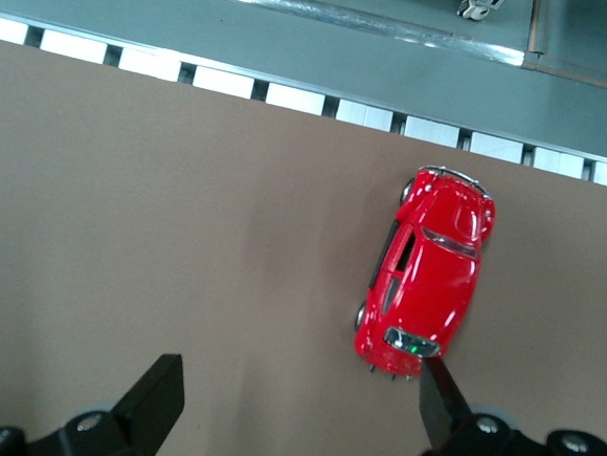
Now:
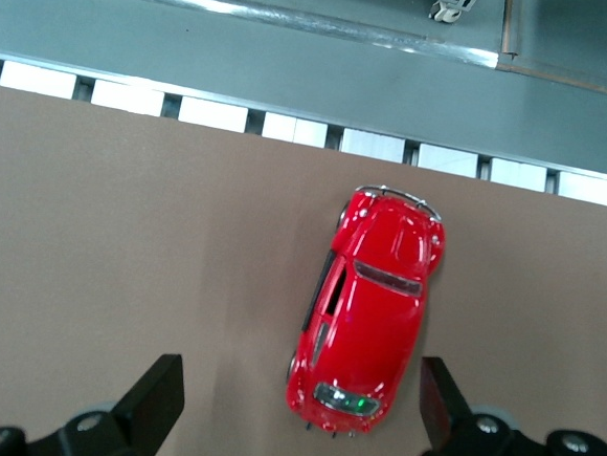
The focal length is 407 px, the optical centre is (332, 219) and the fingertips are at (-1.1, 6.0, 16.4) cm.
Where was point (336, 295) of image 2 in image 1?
[406, 255]
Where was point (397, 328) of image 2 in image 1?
[458, 283]
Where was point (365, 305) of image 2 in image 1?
[432, 264]
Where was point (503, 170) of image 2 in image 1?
[545, 158]
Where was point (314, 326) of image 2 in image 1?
[382, 282]
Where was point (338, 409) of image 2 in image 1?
[403, 351]
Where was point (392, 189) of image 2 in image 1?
[449, 169]
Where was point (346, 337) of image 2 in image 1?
[416, 289]
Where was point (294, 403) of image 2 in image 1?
[363, 347]
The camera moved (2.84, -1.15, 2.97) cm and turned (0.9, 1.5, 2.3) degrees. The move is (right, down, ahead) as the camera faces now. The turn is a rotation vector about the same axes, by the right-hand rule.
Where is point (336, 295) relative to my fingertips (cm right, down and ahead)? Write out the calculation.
Match in image 1: (406, 255)
Lens distortion: small
With the camera's turn undone = (406, 255) rotated by (-0.9, -1.5, -2.3) degrees = (397, 258)
Shift in x = 397 - 336 = 61 px
Pixels from centre = 397 - 332 = 65 px
Depth = (focal length * move right - pixels from centre * move ahead) / shift = (407 * 2.84 - 65 * 2.97) / 61 = (1155.88 - 193.05) / 61 = 962.83 / 61 = 15.8 cm
Right of the camera = (x - centre x) * depth / focal length = (336 - 332) * 15.8 / 407 = 0.2 cm
Down from the camera = (y - centre y) * depth / focal length = (295 - 219) * 15.8 / 407 = 3.0 cm
From the fingertips = (right, down, depth) - fingertips = (0.2, 3.0, 15.8) - (-1.1, 6.0, 16.4) = (1.3, -3.0, -0.6) cm
If I closed now, would that point be between the fingertips? no
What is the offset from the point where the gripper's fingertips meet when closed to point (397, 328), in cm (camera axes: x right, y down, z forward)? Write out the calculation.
Match in image 1: (458, 283)
Lens distortion: small
With the camera's turn undone = (458, 283) rotated by (-0.9, -1.5, -2.3) degrees = (449, 284)
Shift in x = 449 - 397 = 52 px
Pixels from centre = 449 - 332 = 117 px
Depth = (focal length * move right - pixels from centre * move ahead) / shift = (407 * 2.84 - 117 * 2.97) / 52 = (1155.88 - 347.49) / 52 = 808.39 / 52 = 15.5 cm
Right of the camera = (x - centre x) * depth / focal length = (397 - 332) * 15.5 / 407 = 2.5 cm
Down from the camera = (y - centre y) * depth / focal length = (328 - 219) * 15.5 / 407 = 4.2 cm
From the fingertips = (right, down, depth) - fingertips = (2.5, 4.2, 15.5) - (-1.1, 6.0, 16.4) = (3.6, -1.8, -0.9) cm
If I closed now, would that point be between the fingertips? maybe
